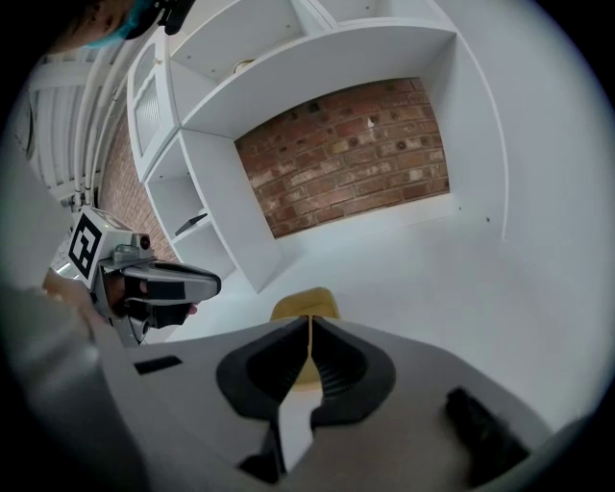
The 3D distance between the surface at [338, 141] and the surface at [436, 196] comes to 39.7 centimeters.
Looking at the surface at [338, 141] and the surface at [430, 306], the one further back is the surface at [338, 141].
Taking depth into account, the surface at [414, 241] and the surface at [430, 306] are 22.4 centimeters apart.
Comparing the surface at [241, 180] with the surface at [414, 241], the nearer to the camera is the surface at [414, 241].
